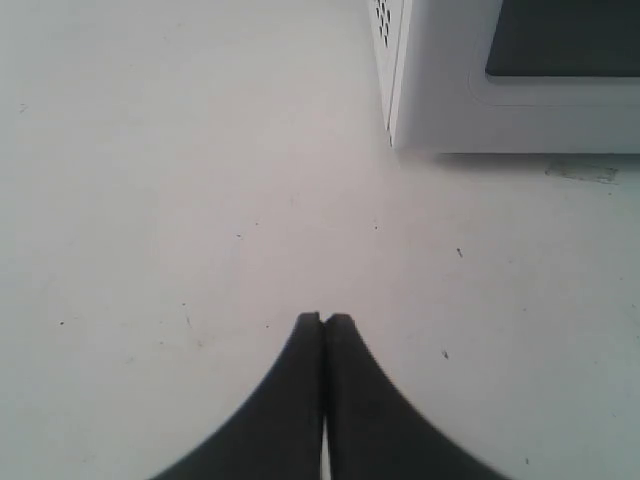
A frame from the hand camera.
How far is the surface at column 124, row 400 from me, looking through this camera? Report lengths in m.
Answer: Measured from the camera, the surface at column 124, row 400 is 0.232 m away.
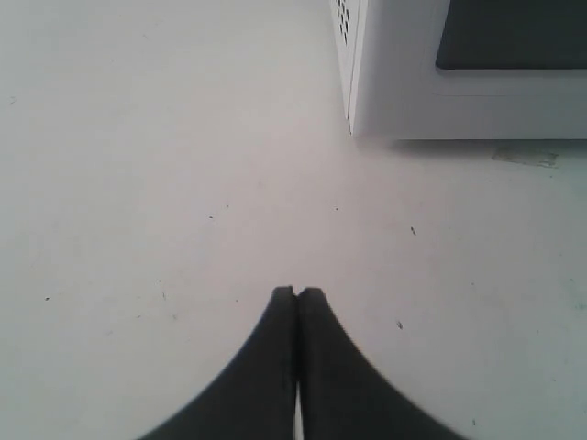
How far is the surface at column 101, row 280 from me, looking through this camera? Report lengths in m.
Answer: Measured from the camera, the surface at column 101, row 280 is 0.272 m away.
